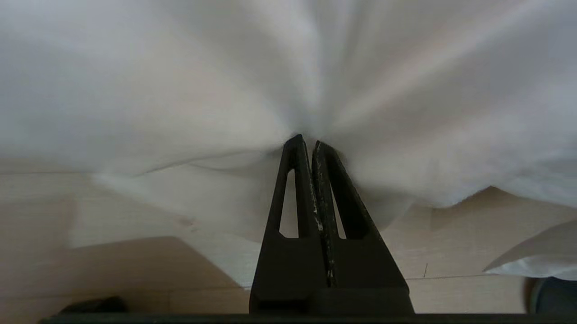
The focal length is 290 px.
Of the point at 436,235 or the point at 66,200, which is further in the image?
the point at 436,235

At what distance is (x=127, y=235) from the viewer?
1.636 feet

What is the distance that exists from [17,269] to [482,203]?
844 mm

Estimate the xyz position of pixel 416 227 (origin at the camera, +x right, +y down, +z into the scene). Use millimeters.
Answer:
(250, 124, 575)

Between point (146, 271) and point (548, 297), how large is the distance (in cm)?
75.5

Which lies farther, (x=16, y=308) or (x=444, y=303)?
(x=444, y=303)

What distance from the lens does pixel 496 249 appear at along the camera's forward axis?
58.9 cm

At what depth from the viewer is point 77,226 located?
492 millimetres

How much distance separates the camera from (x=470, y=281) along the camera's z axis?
0.580 metres

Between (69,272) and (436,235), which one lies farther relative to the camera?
(436,235)

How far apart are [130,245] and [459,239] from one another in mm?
618

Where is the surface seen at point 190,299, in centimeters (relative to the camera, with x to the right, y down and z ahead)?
(-16.8, 23.1, 49.7)

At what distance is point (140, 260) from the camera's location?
1.627 feet

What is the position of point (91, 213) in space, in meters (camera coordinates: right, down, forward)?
(-0.339, 0.084, 0.498)

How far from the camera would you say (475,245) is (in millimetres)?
586

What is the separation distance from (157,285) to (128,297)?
49 millimetres

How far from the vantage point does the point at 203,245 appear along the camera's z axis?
50.9cm

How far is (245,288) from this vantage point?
1.663 feet

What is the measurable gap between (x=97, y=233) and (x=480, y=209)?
720 millimetres

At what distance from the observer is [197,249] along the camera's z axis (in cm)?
50.8

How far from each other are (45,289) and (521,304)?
86.7 cm
